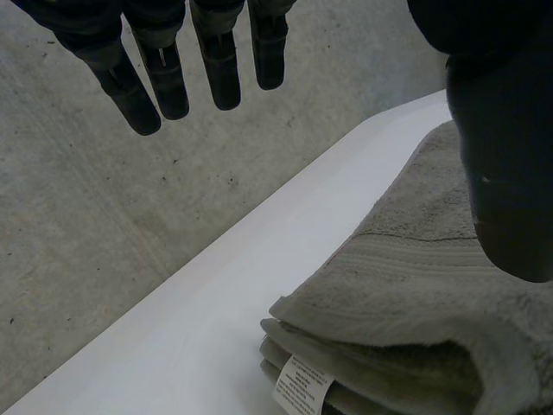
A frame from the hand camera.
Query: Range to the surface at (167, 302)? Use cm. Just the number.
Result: 51.5
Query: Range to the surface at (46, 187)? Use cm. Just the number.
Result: 52.2
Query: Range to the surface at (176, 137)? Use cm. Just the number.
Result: 63.7
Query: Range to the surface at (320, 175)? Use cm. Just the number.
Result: 65.8
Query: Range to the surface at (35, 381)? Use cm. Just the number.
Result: 50.3
